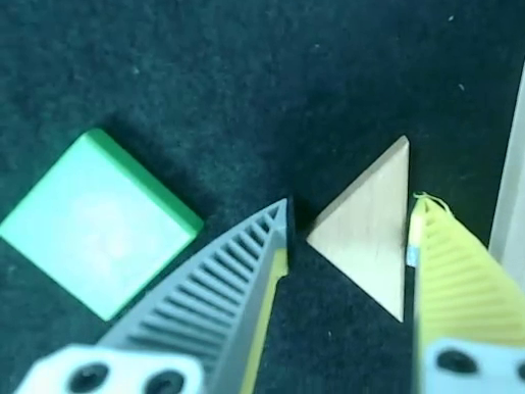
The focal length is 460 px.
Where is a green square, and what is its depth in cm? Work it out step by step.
Position in the image: (97, 222)
Edge pixels: (43, 176), (154, 276)
Size in the image = √((154 - 43)² + (276 - 176)²) = 149 px
Physical size ≈ 3.4 cm
Depth = focal length × physical size / size in the image = 460 × 3.4 / 149 = 10.5 cm
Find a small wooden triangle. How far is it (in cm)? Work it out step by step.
Position in the image: (364, 226)
Edge pixels: (313, 225), (406, 228)
Size in the image = √((406 - 313)² + (228 - 225)²) = 93 px
Physical size ≈ 2.3 cm
Depth = focal length × physical size / size in the image = 460 × 2.3 / 93 = 11.4 cm
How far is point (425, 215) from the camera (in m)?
0.112
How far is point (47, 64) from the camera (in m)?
0.108
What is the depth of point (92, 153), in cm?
10.5
